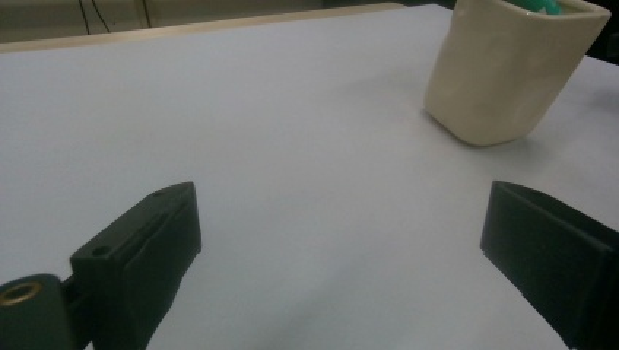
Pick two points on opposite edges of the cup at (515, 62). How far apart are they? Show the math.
True size ≈ 10.1 cm
Opposite edges: (451, 19), (558, 91)
Size in pixels = √((558 − 451)² + (91 − 19)²) = 129 px
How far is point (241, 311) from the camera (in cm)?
15.2
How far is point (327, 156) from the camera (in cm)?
24.6
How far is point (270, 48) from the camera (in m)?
0.39
